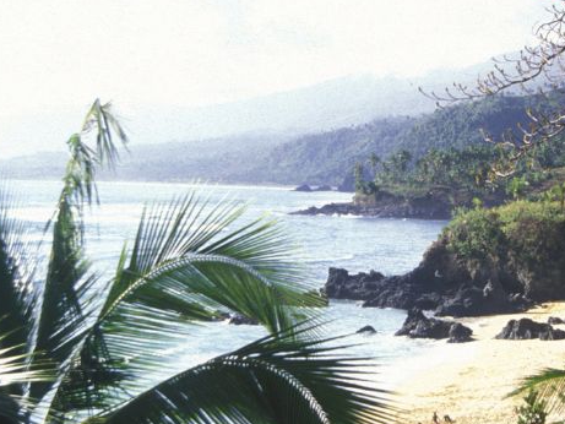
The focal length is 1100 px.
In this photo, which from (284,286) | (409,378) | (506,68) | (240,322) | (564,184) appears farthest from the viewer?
(564,184)

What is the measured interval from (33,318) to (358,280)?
134 feet

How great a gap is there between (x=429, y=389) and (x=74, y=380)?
837 inches

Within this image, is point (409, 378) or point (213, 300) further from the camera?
point (409, 378)

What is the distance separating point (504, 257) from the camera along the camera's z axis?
4257cm

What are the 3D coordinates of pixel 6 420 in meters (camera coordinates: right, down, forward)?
(-1.18, 0.90, 4.77)

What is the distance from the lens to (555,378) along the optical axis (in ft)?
20.1

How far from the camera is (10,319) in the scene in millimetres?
5749

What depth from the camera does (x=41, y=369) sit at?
548cm

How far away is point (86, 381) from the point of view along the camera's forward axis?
5.59 metres

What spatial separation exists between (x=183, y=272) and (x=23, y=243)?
1148mm

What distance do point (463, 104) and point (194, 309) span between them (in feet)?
9.74

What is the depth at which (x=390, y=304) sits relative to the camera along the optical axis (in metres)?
43.5

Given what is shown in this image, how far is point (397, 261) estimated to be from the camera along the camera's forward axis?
61484mm

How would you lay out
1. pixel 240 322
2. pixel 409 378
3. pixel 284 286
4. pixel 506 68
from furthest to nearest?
pixel 240 322 → pixel 409 378 → pixel 506 68 → pixel 284 286

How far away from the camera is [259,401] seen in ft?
17.4

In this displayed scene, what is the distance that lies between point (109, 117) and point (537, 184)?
54681mm

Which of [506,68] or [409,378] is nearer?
[506,68]

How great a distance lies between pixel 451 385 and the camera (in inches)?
1033

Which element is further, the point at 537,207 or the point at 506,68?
the point at 537,207

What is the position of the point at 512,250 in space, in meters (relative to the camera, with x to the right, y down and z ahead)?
(8.87, 1.49, 42.04)

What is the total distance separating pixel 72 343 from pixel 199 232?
87cm

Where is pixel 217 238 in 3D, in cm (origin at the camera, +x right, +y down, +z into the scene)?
(-34, 14, 584)
